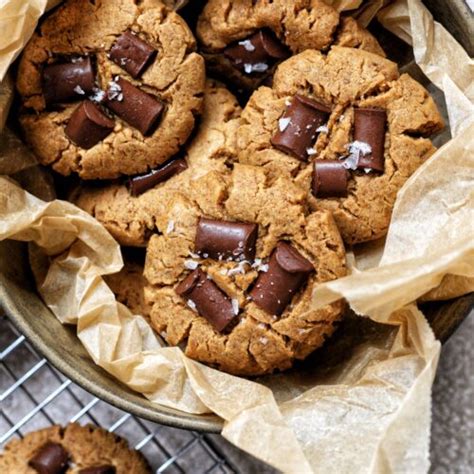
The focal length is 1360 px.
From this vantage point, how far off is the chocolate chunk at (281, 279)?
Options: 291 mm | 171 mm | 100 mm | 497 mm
497 mm
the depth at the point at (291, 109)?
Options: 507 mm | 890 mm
507 mm
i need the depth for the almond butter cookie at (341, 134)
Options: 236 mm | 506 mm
506 mm
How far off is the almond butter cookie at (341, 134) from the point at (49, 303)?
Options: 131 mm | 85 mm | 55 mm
131 mm
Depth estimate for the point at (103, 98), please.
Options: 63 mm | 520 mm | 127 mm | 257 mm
520 mm
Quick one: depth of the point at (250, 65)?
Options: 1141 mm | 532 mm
532 mm
